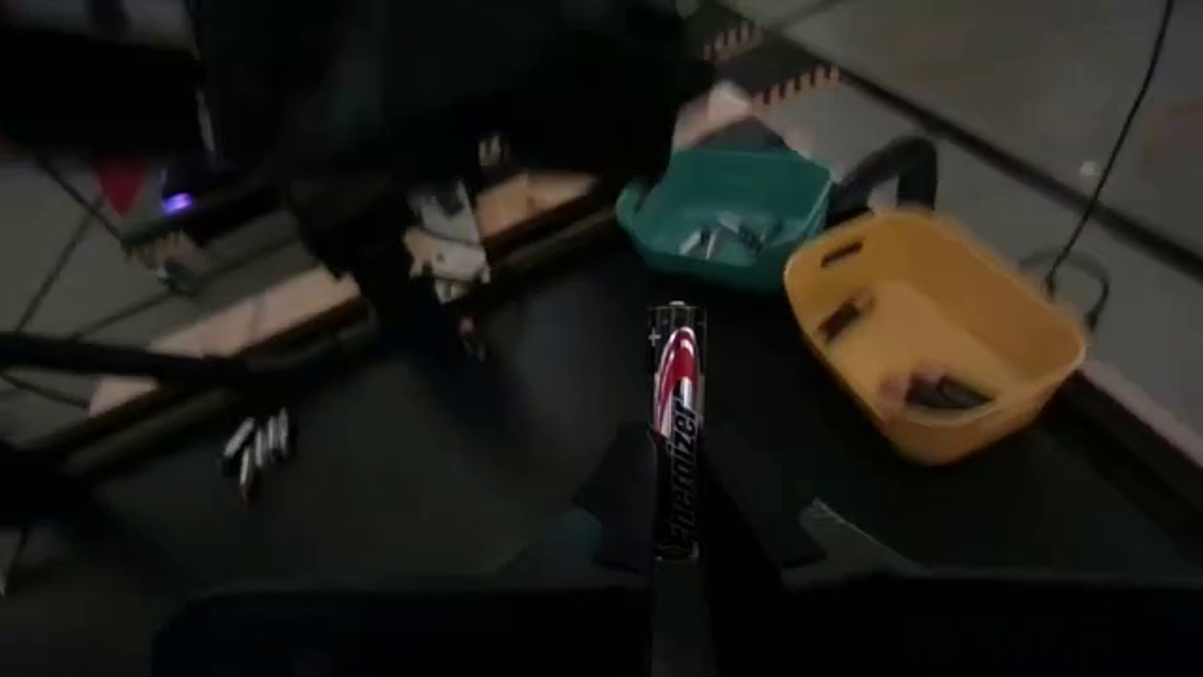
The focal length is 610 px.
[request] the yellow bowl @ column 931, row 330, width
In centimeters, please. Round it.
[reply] 16
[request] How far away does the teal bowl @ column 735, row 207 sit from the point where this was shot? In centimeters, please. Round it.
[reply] 53
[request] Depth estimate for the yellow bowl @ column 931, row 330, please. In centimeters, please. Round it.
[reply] 39
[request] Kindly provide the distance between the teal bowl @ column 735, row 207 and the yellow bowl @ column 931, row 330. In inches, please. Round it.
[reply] 8
